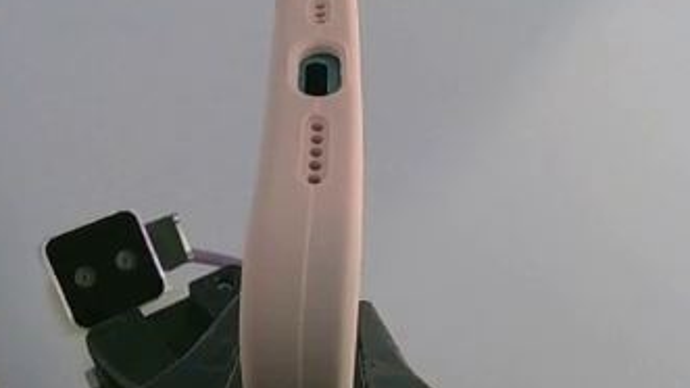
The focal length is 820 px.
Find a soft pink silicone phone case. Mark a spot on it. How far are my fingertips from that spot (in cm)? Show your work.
Where the fingertips would meet: pixel (309, 312), depth ≈ 14.9 cm
Soft pink silicone phone case: pixel (303, 245), depth ≈ 8.3 cm
Forward = object depth − fingertip depth = 8.3 − 14.9 = -6.6 cm
Right of the fingertips ≈ 0.2 cm
Down from the fingertips ≈ -1.4 cm
Total distance = √(forward² + right² + down²) = √((-6.6)² + 0.2² + (-1.4)²) = 6.7 cm
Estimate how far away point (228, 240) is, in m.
0.770
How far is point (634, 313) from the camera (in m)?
0.834
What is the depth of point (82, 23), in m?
0.720
